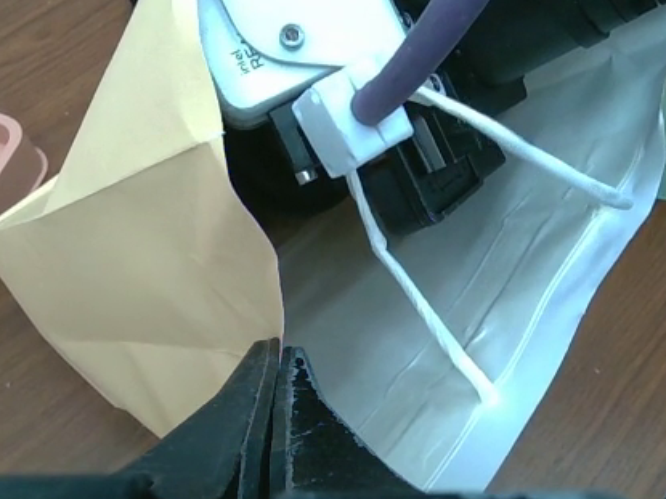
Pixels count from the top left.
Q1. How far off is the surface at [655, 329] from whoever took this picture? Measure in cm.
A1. 41.1 centimetres.

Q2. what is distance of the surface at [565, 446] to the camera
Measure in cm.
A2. 36.9 centimetres.

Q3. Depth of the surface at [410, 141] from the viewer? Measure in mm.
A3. 181 millimetres.

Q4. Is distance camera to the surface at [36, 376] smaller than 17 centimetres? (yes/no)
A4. No.

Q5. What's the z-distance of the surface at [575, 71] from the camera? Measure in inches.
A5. 8.6 inches.

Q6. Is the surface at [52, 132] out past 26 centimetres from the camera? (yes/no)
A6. Yes.

